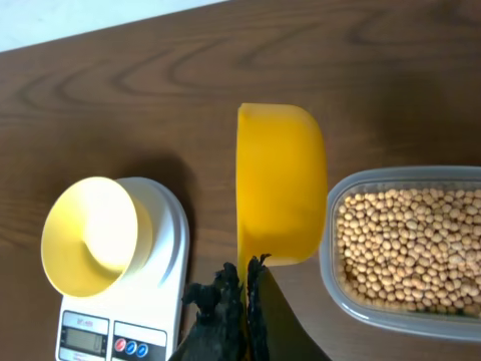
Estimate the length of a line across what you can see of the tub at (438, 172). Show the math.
Actual size: about 12.2 cm
Edge pixels: (438, 166), (438, 337)
Size in pixels = 337 - 166 = 171 px
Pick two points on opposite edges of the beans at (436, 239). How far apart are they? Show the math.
Actual size: about 9.3 cm
Edge pixels: (435, 311), (437, 190)
Size in pixels = sqrt((437 - 435)^2 + (311 - 190)^2) = 121 px
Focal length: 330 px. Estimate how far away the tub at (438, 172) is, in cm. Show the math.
Depth = focal length * actual size / size in pixels = 330 * 12.2 / 171 = 23.5 cm
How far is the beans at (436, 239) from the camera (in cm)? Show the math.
Depth = focal length * actual size / size in pixels = 330 * 9.3 / 121 = 25.4 cm
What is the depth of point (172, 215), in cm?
35.2
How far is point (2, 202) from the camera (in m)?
0.492
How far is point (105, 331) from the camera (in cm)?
35.8
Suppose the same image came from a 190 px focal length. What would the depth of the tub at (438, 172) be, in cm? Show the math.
Depth = focal length * actual size / size in pixels = 190 * 12.2 / 171 = 13.6 cm
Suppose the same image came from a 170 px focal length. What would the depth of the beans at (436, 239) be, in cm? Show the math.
Depth = focal length * actual size / size in pixels = 170 * 9.3 / 121 = 13.1 cm
